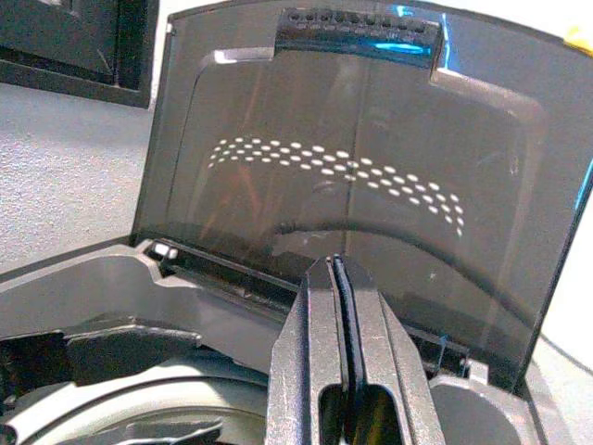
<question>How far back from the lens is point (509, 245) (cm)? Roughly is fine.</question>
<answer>31 cm</answer>
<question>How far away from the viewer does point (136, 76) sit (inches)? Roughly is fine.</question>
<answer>23 in</answer>
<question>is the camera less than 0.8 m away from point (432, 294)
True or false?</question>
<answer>true</answer>
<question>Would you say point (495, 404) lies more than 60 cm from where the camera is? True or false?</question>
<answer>false</answer>
